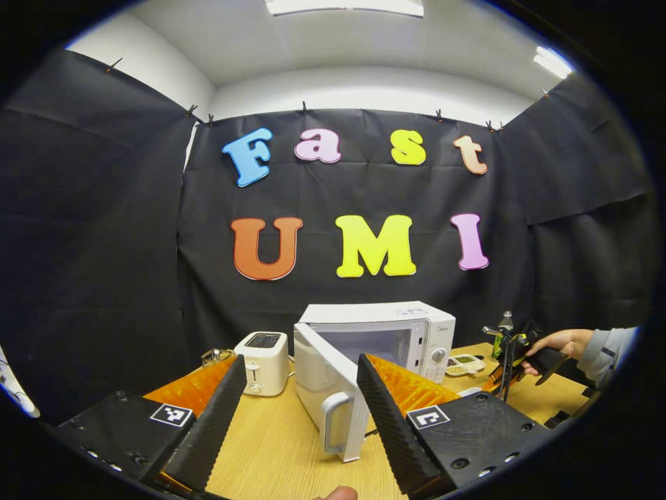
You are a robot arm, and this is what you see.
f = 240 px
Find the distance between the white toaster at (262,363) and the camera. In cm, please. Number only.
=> 46.4
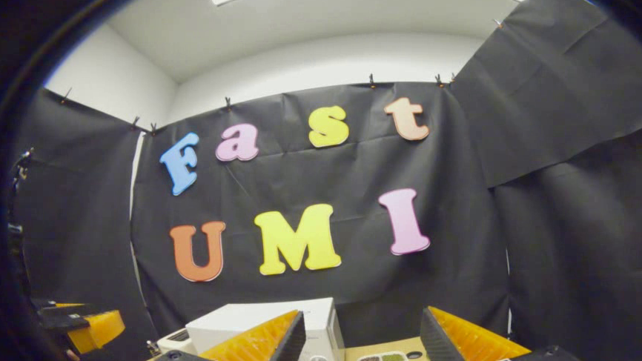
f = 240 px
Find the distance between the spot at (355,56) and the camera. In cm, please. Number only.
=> 144.2
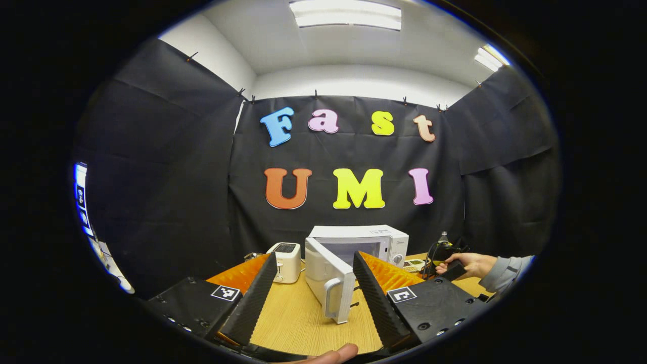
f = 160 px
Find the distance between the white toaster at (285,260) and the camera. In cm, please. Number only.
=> 51.4
